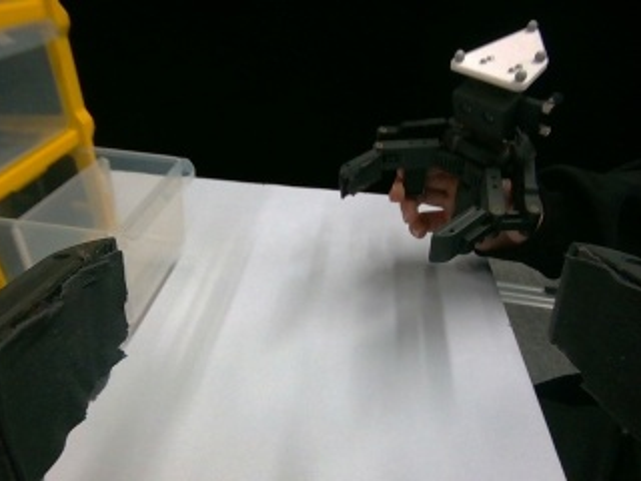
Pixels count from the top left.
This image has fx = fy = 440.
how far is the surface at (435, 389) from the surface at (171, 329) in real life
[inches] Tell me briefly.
They're about 7.9 inches apart.

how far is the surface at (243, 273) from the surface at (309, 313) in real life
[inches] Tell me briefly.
They're about 3.1 inches apart.

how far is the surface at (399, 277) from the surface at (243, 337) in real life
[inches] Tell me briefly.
They're about 6.2 inches apart.

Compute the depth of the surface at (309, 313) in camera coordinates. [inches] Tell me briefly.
14.2 inches.

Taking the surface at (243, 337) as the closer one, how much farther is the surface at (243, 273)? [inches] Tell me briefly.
My estimate is 2.5 inches.

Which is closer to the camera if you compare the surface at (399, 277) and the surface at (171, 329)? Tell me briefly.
The nearer one is the surface at (171, 329).

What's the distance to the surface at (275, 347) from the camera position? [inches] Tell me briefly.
That's 12.9 inches.

